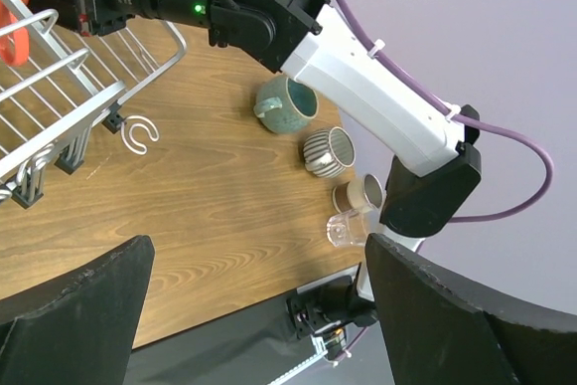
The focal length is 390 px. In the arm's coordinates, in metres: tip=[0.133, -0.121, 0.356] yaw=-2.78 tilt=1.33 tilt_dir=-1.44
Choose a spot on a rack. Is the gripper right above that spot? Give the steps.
Rack: pixel (35, 113)
Going straight down, the gripper lands at: (21, 305)
Offset right in the picture ≈ -0.030 m, after correcting for the viewing angle (in raw pixels, the point is right of the landing spot)
Offset up in the picture ≈ 0.203 m
Picture right, in the arm's axes = (cos(yaw), sin(yaw)) = (cos(-2.78), sin(-2.78)) = (-0.935, -0.354)
Picture up, in the arm's axes = (-sin(yaw), cos(yaw)) = (0.354, -0.935)
Move = offset right * picture right + offset up * picture up = -0.030 * (-0.935, -0.354) + 0.203 * (0.354, -0.935) = (0.100, -0.179) m
Target = tip + move = (0.133, -0.121) + (0.100, -0.179) = (0.233, -0.300) m
Length of the move = sqrt(0.100^2 + (-0.179)^2) = 0.205 m
Lined up (within 0.02 m)? 0.205 >= 0.02, so no
